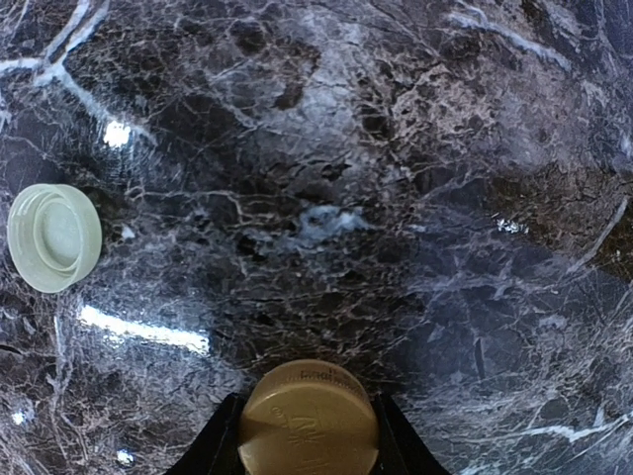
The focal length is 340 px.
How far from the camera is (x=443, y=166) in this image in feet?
0.279

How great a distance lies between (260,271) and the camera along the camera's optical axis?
0.089 metres

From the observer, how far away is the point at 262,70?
7.9 cm

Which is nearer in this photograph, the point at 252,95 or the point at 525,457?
the point at 252,95

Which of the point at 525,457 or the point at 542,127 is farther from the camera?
the point at 525,457

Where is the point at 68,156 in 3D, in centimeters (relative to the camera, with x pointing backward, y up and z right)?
(-8.1, 2.4, -7.0)

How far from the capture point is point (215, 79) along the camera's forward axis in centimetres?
7.9

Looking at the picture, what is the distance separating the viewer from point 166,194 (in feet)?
0.276

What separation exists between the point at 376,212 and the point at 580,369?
11.4 centimetres

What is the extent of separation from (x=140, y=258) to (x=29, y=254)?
0.039 meters

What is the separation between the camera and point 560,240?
90mm

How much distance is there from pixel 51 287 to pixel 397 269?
0.100 m

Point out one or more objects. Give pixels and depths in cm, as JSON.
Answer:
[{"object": "tan cap", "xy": [310, 421], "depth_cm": 7.6}]

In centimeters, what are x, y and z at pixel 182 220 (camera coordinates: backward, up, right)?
(-8.6, 0.5, -3.3)

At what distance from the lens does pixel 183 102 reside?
0.080 meters

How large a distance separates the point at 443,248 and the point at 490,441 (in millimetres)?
87

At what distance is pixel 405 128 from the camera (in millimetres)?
83

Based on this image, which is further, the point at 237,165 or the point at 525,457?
the point at 525,457
